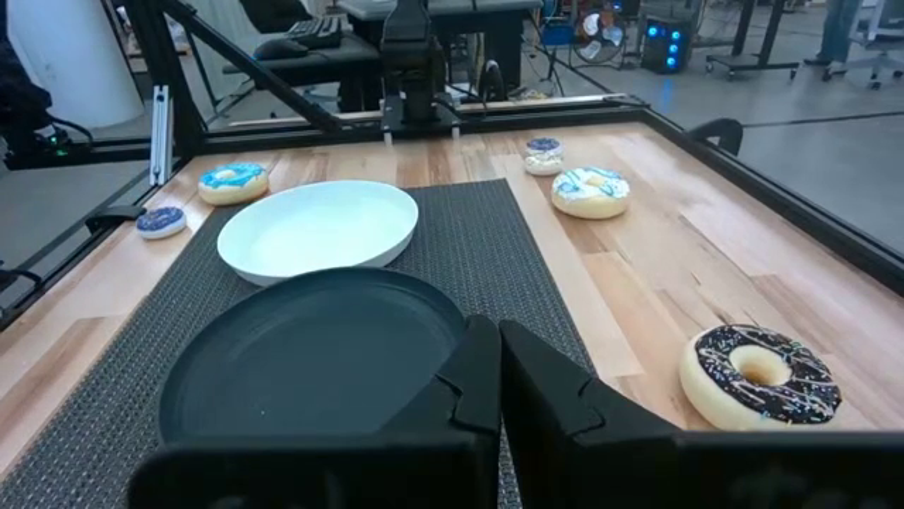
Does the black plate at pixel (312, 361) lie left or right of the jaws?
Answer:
Left for the black plate at pixel (312, 361).
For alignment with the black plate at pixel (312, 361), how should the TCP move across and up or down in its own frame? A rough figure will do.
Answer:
Go 11 centimeters left and 12 centimeters down.
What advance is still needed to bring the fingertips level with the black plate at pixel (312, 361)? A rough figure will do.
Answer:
Approximately 18 centimeters.
